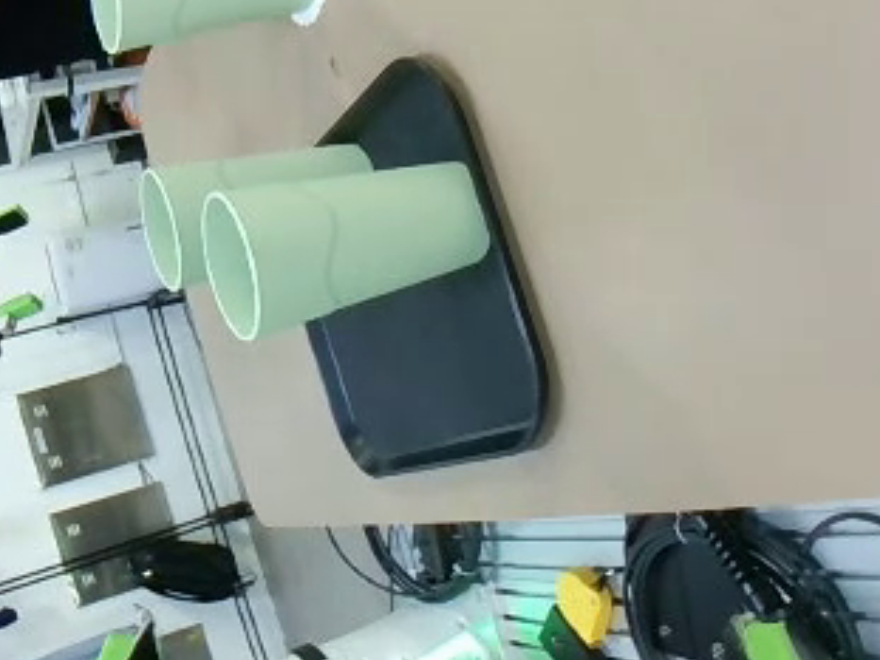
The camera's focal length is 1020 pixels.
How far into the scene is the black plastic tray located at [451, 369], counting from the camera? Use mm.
708 mm

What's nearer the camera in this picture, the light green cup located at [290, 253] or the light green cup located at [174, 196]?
the light green cup located at [290, 253]

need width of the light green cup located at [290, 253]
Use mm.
69 mm

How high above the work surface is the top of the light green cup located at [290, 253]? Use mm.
159 mm

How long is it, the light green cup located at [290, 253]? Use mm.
169 mm

